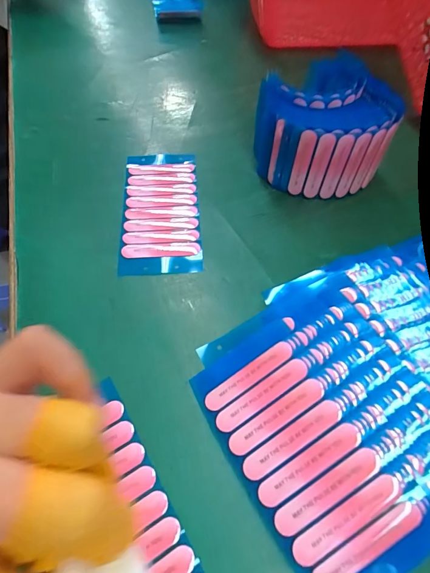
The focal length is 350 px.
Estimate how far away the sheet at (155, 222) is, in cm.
25.6
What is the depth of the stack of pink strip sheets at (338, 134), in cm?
26.4
